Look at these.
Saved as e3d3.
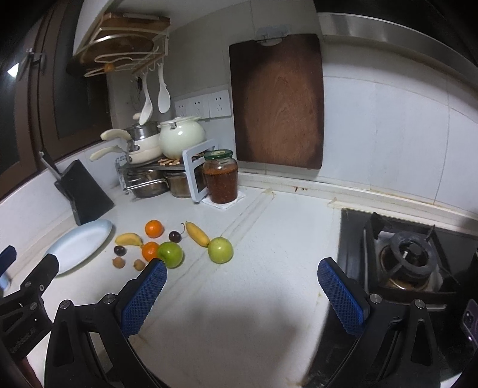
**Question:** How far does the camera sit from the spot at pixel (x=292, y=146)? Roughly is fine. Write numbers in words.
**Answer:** nineteen inches

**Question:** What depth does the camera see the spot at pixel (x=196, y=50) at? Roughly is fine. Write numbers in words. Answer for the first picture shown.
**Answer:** eighteen inches

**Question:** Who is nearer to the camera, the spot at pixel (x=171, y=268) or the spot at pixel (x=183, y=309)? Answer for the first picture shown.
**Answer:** the spot at pixel (x=183, y=309)

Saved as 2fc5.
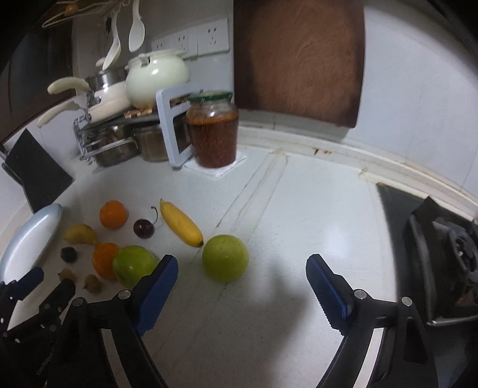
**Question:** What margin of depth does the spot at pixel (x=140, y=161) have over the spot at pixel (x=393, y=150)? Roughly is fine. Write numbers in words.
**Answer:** five inches

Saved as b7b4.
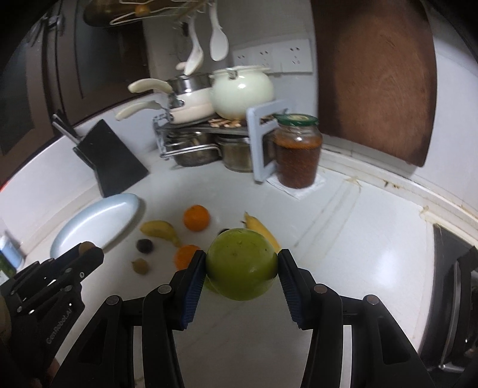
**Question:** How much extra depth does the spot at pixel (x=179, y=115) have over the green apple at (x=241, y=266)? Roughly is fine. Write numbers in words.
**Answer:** fourteen inches

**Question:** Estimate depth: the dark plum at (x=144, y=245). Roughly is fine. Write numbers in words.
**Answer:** eleven inches

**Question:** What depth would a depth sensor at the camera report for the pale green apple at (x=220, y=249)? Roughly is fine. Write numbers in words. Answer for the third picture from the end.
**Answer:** thirteen inches

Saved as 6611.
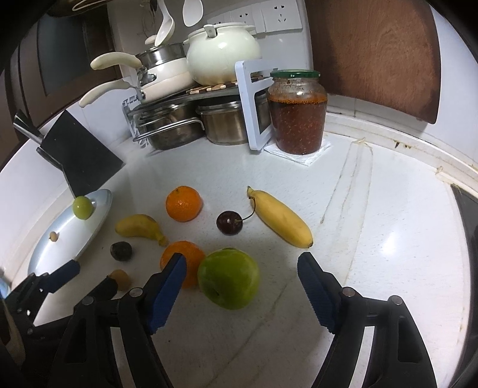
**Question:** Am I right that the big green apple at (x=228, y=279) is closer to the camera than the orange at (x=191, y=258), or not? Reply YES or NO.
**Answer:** YES

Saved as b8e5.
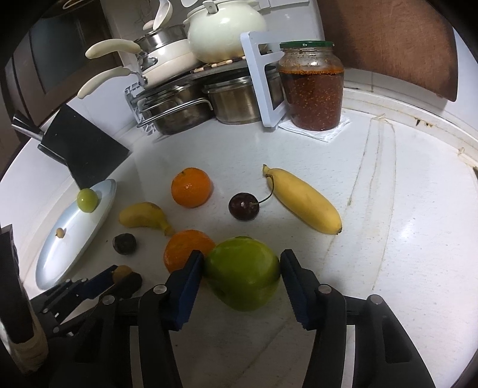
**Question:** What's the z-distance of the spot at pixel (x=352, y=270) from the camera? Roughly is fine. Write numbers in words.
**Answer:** five inches

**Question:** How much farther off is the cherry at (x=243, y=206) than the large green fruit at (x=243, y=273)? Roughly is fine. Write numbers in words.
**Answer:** three inches

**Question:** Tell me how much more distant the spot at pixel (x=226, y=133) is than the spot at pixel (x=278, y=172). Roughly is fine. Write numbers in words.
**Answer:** six inches

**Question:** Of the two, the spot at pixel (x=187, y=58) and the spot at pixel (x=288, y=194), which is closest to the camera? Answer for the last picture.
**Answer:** the spot at pixel (x=288, y=194)

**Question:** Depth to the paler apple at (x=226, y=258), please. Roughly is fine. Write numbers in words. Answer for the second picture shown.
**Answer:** seven inches

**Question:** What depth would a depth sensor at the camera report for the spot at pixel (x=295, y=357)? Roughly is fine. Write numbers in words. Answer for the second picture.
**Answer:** five inches

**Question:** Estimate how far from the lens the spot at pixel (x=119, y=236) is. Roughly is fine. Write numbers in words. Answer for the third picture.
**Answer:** thirteen inches

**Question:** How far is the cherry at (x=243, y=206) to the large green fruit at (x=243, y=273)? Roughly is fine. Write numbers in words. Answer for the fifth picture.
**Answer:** three inches

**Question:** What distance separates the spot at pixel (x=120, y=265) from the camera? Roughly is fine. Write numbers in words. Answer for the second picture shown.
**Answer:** six inches

